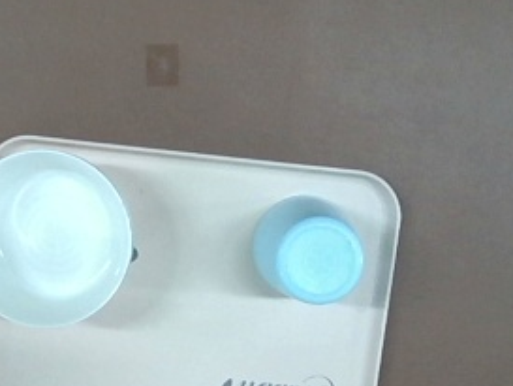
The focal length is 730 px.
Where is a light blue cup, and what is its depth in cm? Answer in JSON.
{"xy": [310, 257], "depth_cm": 45.0}
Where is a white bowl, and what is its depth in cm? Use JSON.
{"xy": [42, 234], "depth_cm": 52.4}
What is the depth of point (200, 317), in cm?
54.7
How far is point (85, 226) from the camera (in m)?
0.522
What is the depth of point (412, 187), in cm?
53.4
